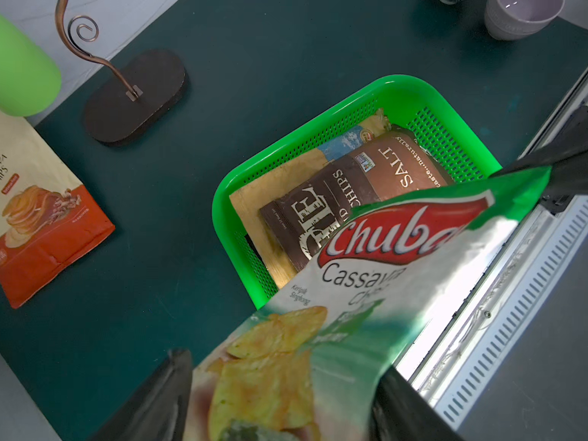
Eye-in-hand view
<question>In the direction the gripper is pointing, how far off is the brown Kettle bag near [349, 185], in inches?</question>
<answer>Roughly 9.9 inches.</answer>
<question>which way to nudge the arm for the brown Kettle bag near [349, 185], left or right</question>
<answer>That's right.</answer>
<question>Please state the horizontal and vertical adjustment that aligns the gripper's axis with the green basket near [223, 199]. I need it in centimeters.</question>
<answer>To center the green basket near [223, 199] on the tool axis, the gripper moves 7.2 centimeters left and 4.6 centimeters down.</answer>
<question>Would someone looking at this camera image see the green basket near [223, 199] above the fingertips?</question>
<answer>Yes.</answer>
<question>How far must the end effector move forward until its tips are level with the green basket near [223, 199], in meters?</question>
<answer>0.267 meters from the fingertips.</answer>
